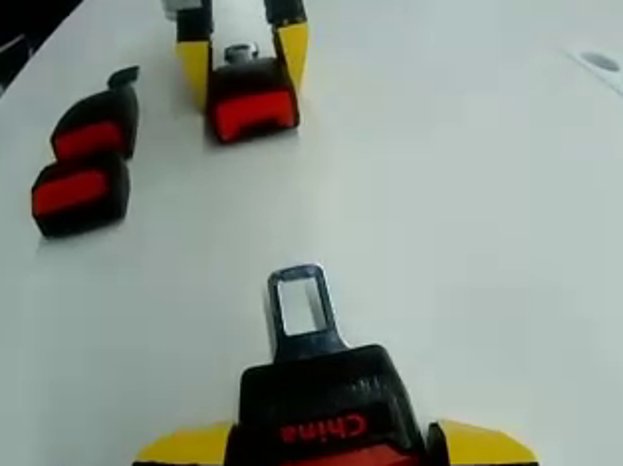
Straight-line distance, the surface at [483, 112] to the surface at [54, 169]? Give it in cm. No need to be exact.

25 cm

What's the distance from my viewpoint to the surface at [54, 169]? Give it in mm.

189 mm

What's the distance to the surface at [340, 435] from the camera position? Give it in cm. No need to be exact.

10 cm

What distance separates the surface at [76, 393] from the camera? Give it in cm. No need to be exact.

14 cm

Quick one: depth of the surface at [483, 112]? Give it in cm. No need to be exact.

24 cm

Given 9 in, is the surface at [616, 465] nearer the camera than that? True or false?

true

